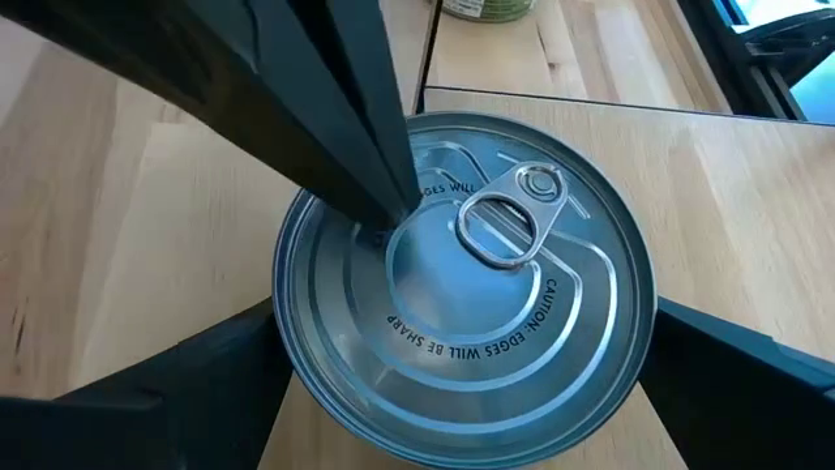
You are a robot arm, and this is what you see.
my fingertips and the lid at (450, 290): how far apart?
Distance is 1.8 centimeters.

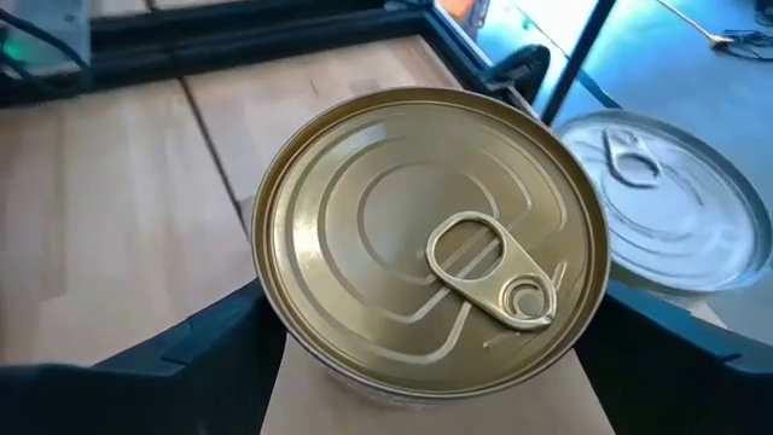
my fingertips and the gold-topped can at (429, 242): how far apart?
Distance is 2.7 centimeters.

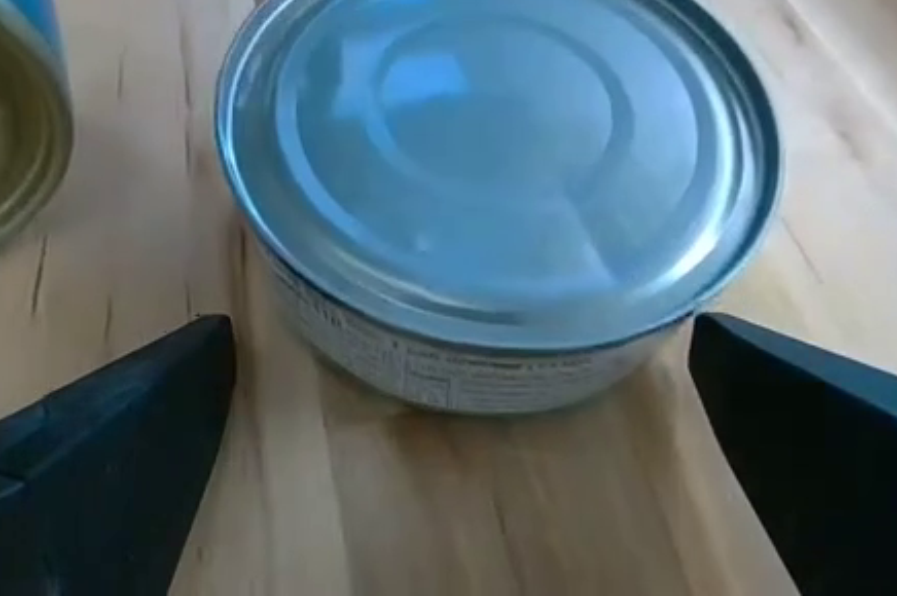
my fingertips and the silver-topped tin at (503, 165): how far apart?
Distance is 3.0 centimeters.

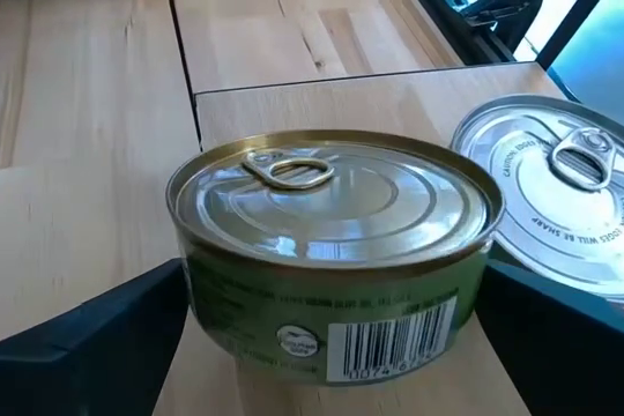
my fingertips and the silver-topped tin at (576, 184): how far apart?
Distance is 9.1 centimeters.

